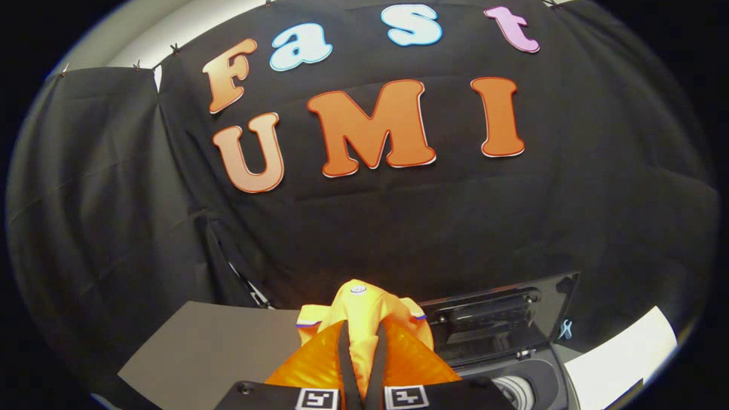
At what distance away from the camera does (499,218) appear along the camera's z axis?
30.49 inches

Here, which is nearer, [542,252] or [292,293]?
[542,252]

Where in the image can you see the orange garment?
(368, 315)

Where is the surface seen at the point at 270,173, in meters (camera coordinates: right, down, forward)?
(-0.355, -0.140, 0.882)

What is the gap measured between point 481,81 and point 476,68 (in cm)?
5.5

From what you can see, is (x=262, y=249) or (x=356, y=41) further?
(x=262, y=249)

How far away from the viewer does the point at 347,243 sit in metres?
0.932

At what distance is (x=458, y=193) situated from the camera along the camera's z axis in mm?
775

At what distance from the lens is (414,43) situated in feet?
2.068

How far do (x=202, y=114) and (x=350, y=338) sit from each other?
1.145 meters

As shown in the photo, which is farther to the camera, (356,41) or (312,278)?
(312,278)

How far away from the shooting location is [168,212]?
80.6cm

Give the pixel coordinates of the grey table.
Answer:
(205, 353)

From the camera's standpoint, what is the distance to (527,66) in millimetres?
574

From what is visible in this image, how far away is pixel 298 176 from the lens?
2.837ft

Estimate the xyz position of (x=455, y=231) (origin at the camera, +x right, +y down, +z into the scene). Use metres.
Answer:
(0.321, 0.101, 0.822)

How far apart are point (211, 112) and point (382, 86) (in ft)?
2.317

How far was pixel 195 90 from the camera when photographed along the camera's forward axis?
2.627 feet

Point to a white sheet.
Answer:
(616, 365)

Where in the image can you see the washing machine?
[540,390]

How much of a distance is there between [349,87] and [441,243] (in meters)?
0.689
